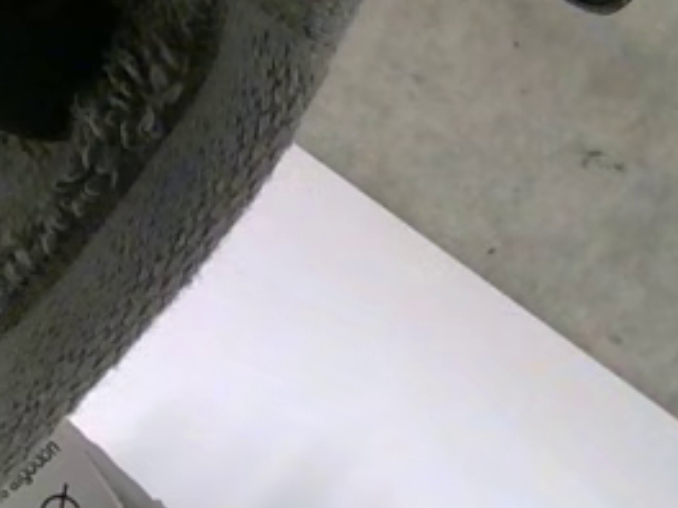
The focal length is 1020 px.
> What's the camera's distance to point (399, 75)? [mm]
Estimated at 682 millimeters.
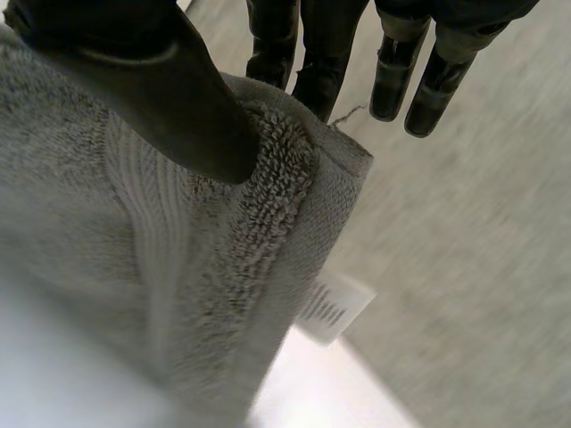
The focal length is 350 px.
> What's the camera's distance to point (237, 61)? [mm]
Estimated at 864 millimeters.
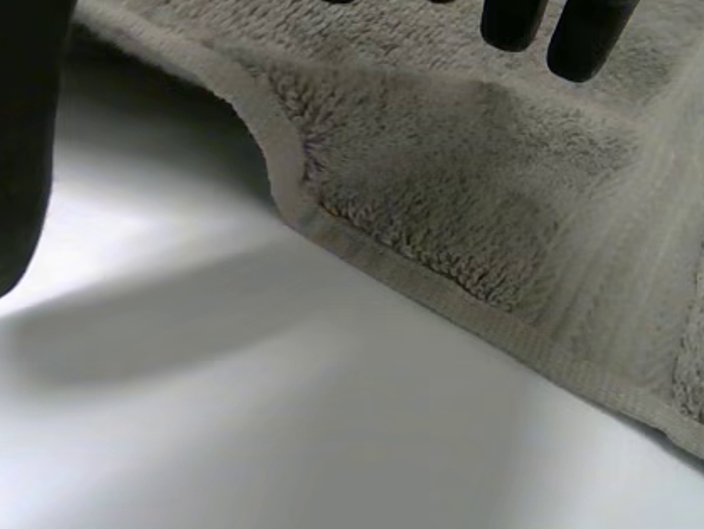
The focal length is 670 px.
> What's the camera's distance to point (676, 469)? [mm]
Estimated at 142 millimeters.
